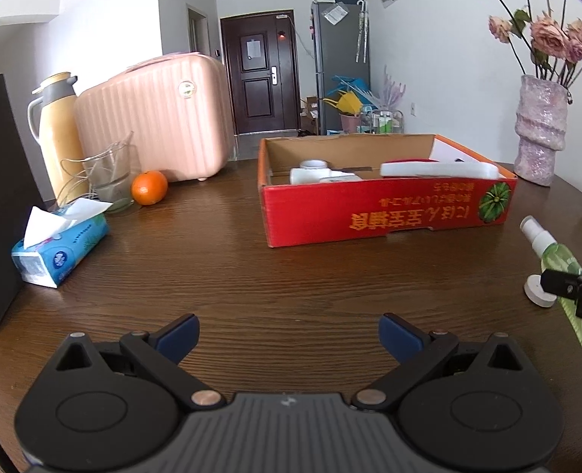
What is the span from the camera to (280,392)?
162 mm

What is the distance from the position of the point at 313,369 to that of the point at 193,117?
426mm

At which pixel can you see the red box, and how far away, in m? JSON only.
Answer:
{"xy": [386, 218], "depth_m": 0.291}

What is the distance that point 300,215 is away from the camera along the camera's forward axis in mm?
280

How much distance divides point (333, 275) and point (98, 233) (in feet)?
1.069

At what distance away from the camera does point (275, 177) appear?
0.479m

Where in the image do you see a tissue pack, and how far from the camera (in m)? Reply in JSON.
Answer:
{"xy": [59, 248], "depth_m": 0.264}

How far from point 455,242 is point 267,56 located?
15.335ft

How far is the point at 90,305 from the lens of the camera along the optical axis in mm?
235

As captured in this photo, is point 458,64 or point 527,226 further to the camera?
point 458,64

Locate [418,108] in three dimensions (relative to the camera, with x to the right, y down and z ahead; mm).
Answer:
(817, -827, 1554)

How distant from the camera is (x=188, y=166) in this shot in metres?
0.477

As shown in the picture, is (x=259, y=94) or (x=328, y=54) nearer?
(x=328, y=54)

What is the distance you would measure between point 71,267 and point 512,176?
58.9 cm

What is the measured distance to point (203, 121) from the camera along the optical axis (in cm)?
43.5

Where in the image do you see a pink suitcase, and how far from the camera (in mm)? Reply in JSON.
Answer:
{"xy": [156, 119], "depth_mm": 423}

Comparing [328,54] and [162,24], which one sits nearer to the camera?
[162,24]

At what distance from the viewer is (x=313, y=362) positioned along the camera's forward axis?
0.181 metres

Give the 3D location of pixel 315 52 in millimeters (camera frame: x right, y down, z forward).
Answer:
(258, -1924, 2495)

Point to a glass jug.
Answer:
(108, 176)

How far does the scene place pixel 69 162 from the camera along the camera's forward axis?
45.8cm

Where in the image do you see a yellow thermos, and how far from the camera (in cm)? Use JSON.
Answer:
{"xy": [59, 131], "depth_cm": 42.0}
